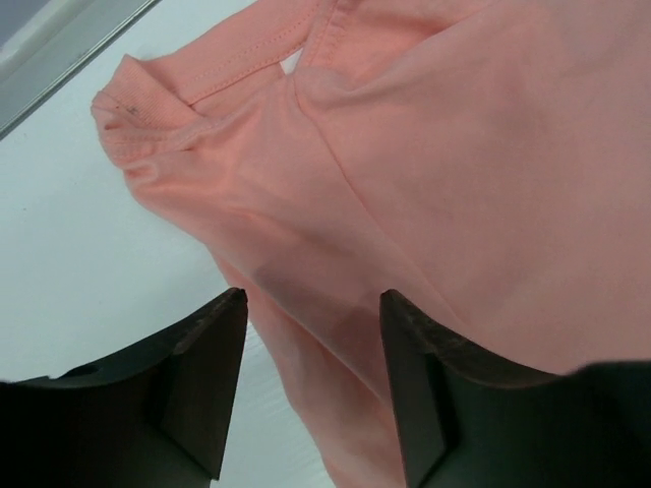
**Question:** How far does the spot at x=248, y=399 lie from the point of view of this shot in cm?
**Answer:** 19.4 centimetres.

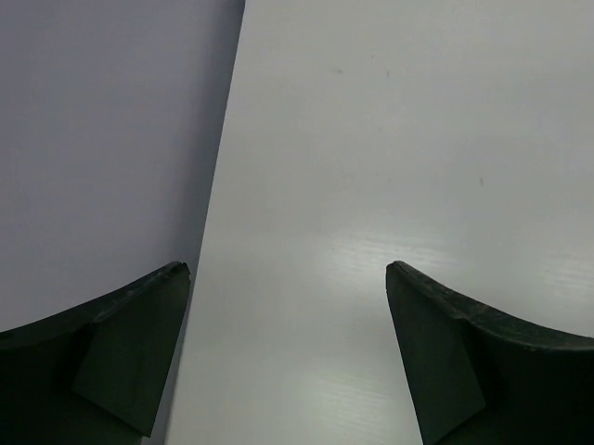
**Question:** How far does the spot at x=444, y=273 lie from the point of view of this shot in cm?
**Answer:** 32.7 centimetres.

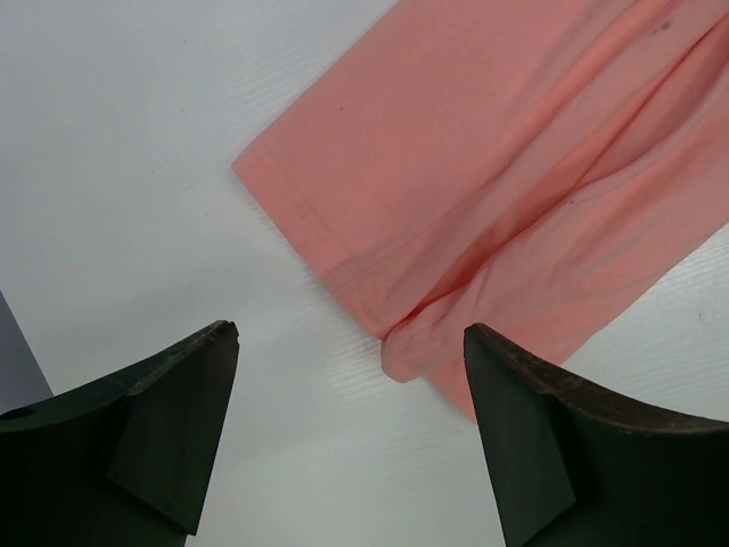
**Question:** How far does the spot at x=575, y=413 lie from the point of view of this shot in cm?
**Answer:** 7.3 centimetres.

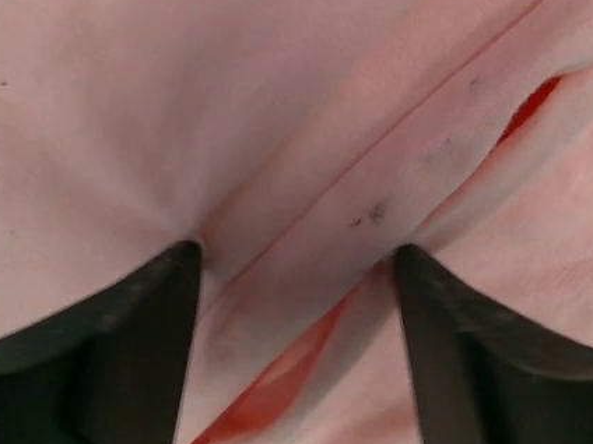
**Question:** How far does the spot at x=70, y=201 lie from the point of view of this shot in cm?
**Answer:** 14.4 centimetres.

